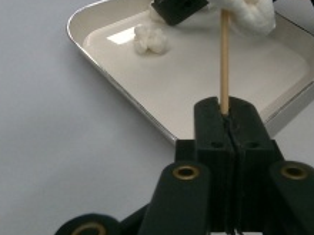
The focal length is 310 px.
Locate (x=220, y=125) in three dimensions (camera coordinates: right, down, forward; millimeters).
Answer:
(19, 2, 89)

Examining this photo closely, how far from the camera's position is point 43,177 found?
165mm

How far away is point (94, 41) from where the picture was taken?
22.9 cm

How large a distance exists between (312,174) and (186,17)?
194 millimetres

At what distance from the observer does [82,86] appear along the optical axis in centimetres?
20.5

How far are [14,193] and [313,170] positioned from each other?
0.459 feet

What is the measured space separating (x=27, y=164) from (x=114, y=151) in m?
0.044

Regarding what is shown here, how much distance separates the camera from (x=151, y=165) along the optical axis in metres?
0.171

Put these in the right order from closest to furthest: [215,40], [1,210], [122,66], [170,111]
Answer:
[1,210] < [170,111] < [122,66] < [215,40]

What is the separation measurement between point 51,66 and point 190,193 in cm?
17.5

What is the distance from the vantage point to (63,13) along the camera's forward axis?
252mm

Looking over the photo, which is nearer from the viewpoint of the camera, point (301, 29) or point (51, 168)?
point (51, 168)

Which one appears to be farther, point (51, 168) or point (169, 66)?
point (169, 66)

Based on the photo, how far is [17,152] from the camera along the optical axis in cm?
17.2

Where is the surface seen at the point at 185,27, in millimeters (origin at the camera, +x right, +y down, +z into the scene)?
(23, -73, 247)

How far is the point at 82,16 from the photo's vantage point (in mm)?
225

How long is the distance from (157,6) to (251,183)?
0.618 ft

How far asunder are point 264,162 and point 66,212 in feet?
0.360

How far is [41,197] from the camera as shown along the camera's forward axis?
158mm

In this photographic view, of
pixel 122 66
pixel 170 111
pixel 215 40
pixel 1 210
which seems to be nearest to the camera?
pixel 1 210

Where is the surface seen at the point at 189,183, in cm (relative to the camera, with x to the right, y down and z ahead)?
(0.7, 1.4, 6.8)

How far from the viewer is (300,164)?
0.232ft
